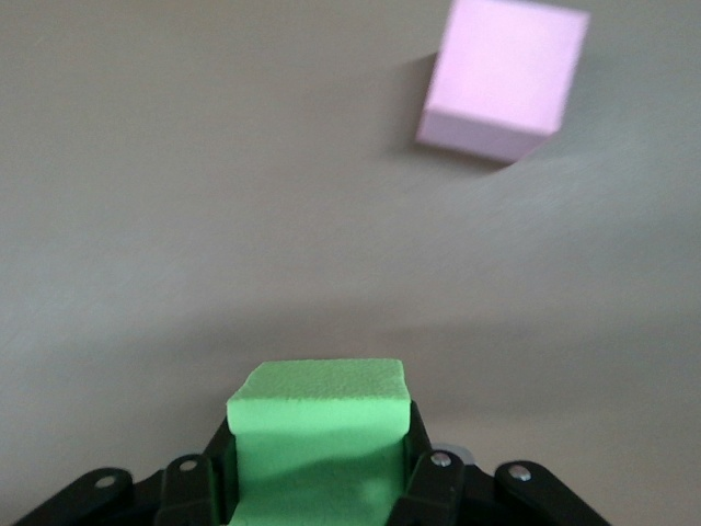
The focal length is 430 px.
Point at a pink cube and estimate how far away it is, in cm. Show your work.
Pixel: (509, 54)
Opposite edges: (437, 59), (568, 94)
Size in the image = √((568 - 437)² + (94 - 59)²) = 136 px
Actual size ≈ 6.4 cm
Depth = focal length · actual size / size in the image = 430 · 6.4 / 136 = 20.2 cm
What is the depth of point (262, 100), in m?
0.273
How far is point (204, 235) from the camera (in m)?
0.276
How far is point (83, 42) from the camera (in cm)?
28.0
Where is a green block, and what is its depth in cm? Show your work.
Pixel: (320, 426)
Opposite edges: (237, 442), (401, 442)
Size in the image = 401 - 237 = 164 px
Actual size ≈ 5.1 cm
Depth = focal length · actual size / size in the image = 430 · 5.1 / 164 = 13.4 cm
